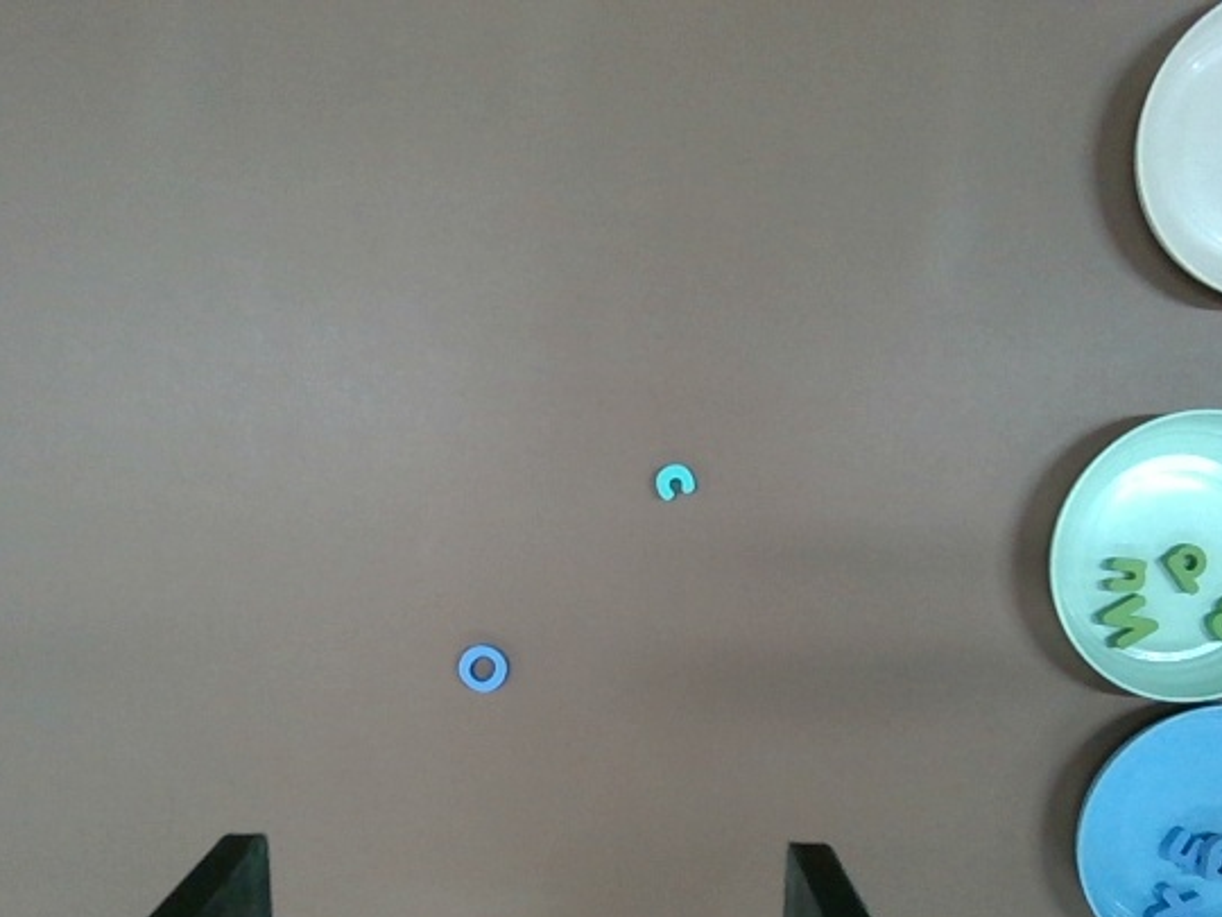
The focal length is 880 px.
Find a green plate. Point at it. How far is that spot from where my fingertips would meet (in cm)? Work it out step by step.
Where the fingertips would meet: at (529, 884), depth ~ 16.4 cm
Green plate: at (1207, 481), depth ~ 59.8 cm
Ahead = object depth - fingertip depth = 59.8 - 16.4 = 43.4 cm
Right of the fingertips ~ 43.9 cm
Down from the fingertips ~ -11.2 cm
Total distance = sqrt(ahead**2 + right**2 + down**2) = sqrt(43.4**2 + 43.9**2 + (-11.2)**2) = 62.7 cm
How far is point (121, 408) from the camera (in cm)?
59.0
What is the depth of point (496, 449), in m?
0.597
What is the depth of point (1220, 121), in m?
0.575
